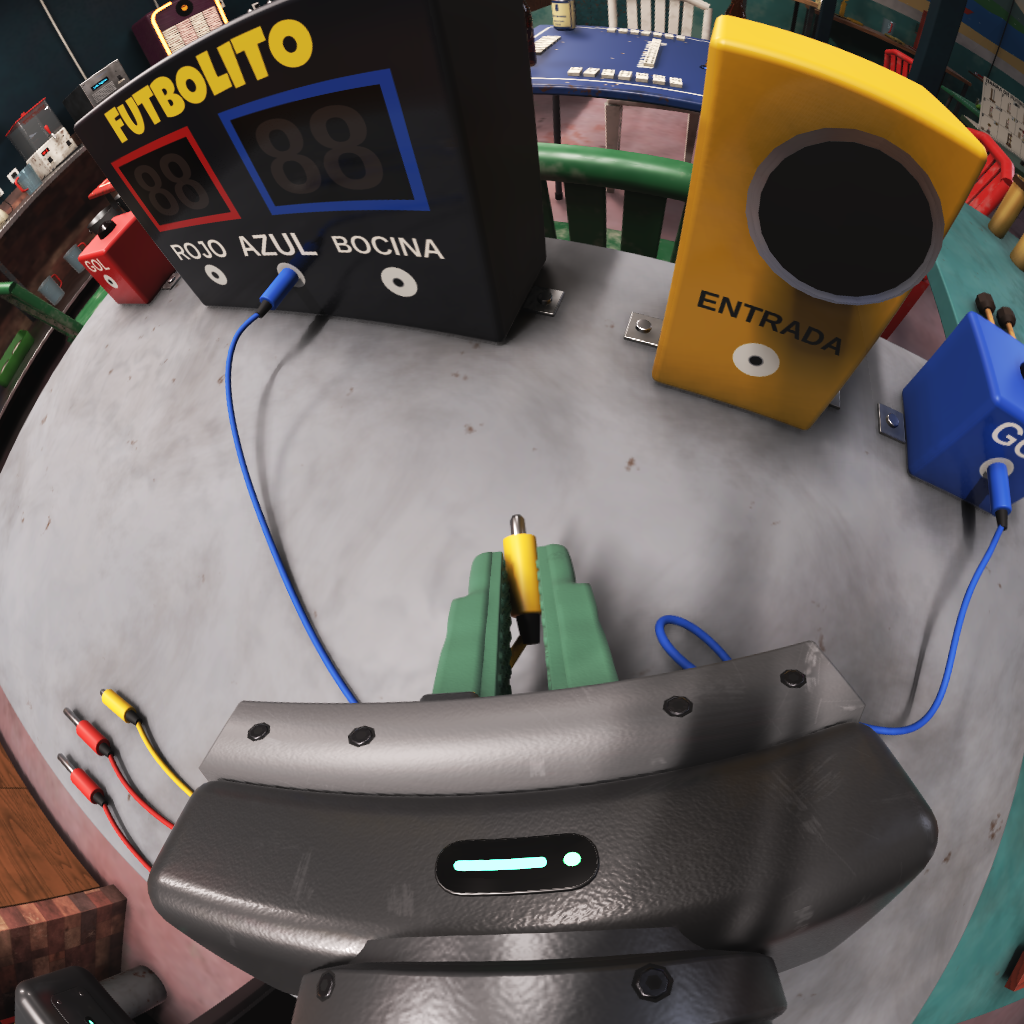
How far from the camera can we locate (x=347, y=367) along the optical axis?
0.28 metres

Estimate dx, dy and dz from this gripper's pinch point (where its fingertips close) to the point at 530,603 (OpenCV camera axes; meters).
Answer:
(0.002, 0.009, -0.008)

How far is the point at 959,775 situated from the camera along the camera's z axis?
0.15 metres

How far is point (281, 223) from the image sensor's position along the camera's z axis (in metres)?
0.22

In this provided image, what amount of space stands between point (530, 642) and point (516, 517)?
0.04 m

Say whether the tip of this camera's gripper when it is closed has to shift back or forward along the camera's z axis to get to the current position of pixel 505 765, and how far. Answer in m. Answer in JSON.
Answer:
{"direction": "back", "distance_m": 0.103}

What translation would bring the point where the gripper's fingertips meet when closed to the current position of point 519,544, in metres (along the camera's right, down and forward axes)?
(-0.001, -0.010, 0.000)

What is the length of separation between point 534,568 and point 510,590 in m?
0.01

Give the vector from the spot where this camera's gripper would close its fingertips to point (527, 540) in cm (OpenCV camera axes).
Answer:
(0.2, -1.2, 0.1)

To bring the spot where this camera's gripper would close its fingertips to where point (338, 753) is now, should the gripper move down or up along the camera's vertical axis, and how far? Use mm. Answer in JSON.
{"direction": "down", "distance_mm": 17}

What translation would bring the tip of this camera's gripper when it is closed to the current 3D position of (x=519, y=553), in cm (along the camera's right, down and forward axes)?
(-0.1, -0.7, -0.1)

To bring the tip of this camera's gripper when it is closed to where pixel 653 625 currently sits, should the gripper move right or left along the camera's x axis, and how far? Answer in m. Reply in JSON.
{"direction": "right", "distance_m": 0.062}

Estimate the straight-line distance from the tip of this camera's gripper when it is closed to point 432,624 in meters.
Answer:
0.08

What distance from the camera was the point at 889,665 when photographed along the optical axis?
0.592 feet

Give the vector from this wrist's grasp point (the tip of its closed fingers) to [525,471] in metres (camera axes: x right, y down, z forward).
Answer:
(0.003, -0.042, 0.079)

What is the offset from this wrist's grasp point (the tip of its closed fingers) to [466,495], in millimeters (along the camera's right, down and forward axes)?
(-27, -30, 77)

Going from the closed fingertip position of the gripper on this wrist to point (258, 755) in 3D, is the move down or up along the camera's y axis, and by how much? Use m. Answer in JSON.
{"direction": "down", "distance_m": 0.019}

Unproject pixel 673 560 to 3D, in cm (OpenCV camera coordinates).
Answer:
(7.8, 2.3, 21.6)

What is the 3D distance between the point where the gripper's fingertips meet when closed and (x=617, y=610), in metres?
0.07
